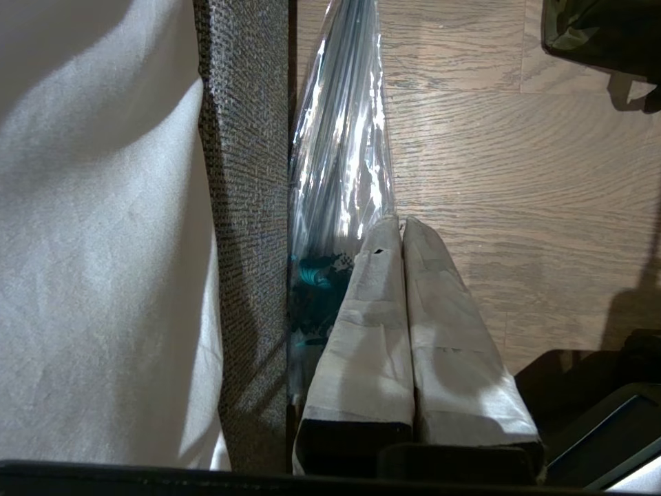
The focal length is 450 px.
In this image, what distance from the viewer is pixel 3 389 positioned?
100 mm

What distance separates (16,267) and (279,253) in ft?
0.94

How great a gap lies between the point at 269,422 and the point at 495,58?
0.47 m

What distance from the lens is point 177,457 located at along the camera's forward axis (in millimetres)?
184

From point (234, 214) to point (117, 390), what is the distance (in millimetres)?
144

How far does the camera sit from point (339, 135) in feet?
1.63

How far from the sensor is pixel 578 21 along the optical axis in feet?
1.44

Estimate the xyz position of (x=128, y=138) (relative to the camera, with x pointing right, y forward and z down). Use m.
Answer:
(-0.070, 0.159, -0.038)

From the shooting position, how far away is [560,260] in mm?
535

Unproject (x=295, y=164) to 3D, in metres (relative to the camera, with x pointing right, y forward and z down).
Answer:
(-0.039, 0.500, -0.093)

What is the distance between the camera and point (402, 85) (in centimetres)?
53.1

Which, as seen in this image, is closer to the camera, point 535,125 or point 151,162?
point 151,162

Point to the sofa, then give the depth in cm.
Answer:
(246, 207), 28.7 cm

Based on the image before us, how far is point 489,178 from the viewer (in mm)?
533

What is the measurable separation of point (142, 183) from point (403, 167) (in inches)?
16.43

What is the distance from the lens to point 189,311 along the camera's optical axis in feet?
0.62

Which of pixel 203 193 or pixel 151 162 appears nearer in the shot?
pixel 151 162

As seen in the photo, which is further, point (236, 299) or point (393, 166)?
point (393, 166)
